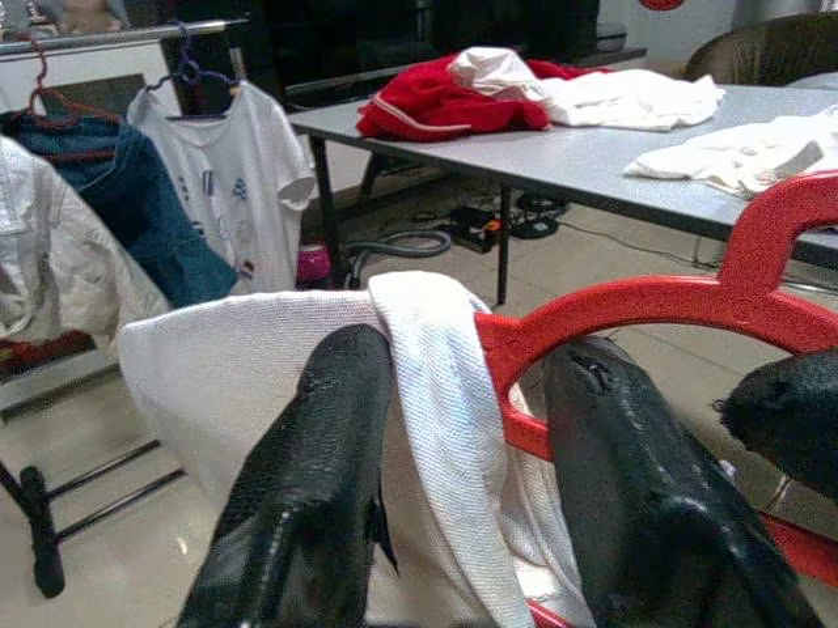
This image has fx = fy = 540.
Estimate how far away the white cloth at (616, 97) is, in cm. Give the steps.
Actual size: about 38.9 cm
Endpoints: (453, 76), (714, 111)
Apparent size = sqrt((714 - 453)^2 + (111 - 76)^2) = 263 px
Distance = focal length * actual size / apparent size = 540 * 38.9 / 263 = 79.9 cm
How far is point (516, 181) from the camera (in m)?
0.625
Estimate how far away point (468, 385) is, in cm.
10.3
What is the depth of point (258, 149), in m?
0.949
